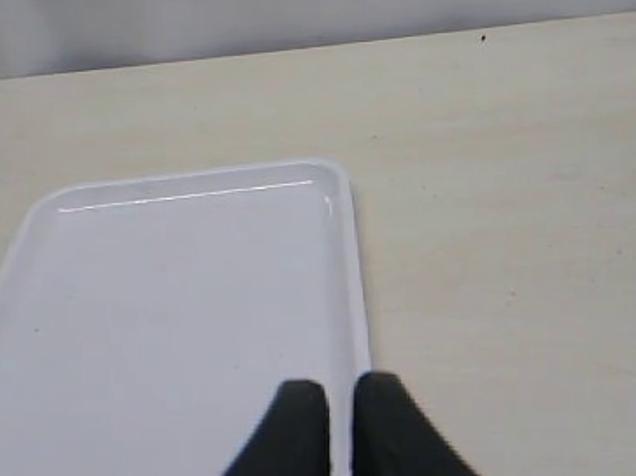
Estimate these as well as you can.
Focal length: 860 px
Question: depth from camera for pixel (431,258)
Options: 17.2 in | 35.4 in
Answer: 17.2 in

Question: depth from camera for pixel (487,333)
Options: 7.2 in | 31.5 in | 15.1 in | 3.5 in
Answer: 15.1 in

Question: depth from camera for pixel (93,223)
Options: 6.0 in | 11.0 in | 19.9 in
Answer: 19.9 in

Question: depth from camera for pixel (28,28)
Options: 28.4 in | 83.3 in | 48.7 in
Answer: 28.4 in

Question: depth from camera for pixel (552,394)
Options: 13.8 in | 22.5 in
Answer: 13.8 in

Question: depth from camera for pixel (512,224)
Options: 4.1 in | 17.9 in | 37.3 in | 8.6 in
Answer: 17.9 in

